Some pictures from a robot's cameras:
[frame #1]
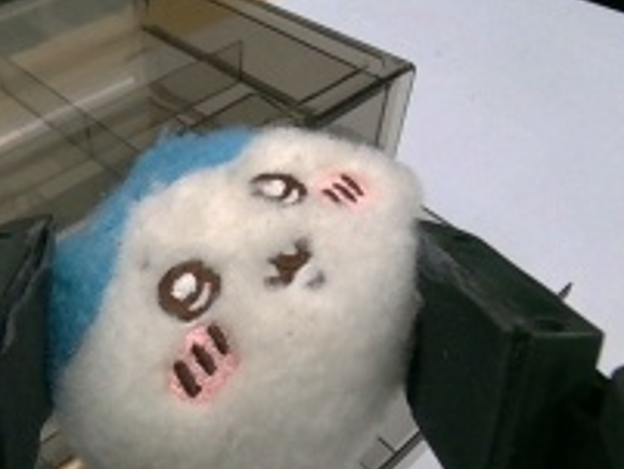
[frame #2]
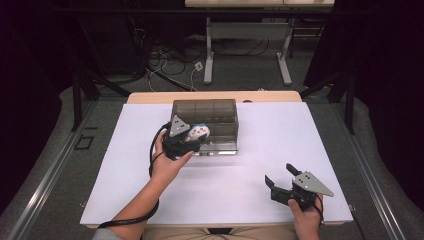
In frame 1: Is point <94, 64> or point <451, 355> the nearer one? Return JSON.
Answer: {"answer": "point <451, 355>"}
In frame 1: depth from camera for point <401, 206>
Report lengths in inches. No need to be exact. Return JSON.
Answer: {"answer_in": 4}
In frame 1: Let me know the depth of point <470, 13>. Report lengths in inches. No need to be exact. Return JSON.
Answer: {"answer_in": 19}
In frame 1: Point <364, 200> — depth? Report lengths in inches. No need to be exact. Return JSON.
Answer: {"answer_in": 3}
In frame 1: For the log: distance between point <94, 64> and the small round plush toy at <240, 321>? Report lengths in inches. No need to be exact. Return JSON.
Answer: {"answer_in": 9}
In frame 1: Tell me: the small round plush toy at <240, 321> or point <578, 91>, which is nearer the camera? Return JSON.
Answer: {"answer": "small round plush toy at <240, 321>"}
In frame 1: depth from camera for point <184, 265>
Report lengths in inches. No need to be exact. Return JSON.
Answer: {"answer_in": 3}
